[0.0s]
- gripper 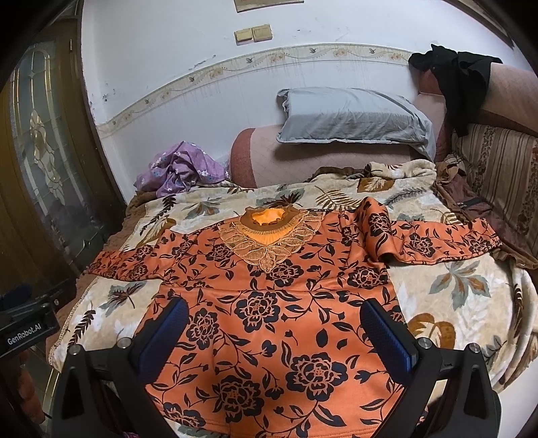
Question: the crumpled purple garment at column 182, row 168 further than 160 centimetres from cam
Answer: no

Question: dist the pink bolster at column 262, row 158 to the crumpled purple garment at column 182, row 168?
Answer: 30.3 centimetres

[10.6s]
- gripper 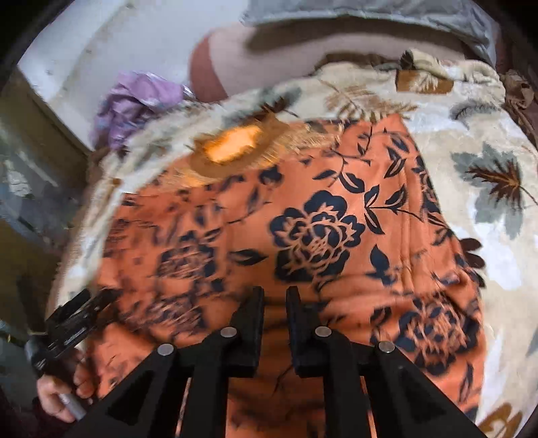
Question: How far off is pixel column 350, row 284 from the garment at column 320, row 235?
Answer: 4.4 centimetres

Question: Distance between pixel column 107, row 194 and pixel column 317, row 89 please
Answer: 48.9 centimetres

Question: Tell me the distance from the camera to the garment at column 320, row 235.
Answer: 15.3 centimetres

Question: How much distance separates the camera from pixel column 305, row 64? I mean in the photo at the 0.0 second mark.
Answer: 68.2 centimetres

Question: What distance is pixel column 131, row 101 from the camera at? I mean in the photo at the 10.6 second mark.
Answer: 35.1 centimetres

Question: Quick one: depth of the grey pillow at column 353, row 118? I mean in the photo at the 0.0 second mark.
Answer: 54.5 centimetres

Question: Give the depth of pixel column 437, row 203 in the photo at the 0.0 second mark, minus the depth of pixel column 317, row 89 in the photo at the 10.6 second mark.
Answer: 17.0 centimetres

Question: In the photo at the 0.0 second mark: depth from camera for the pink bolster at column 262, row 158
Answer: 70.1 centimetres

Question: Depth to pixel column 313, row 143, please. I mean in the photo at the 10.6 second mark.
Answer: 20.4 centimetres

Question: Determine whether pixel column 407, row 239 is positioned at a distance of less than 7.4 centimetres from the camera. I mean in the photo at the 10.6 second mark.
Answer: no

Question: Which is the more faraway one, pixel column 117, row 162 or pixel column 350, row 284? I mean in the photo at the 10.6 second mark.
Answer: pixel column 117, row 162

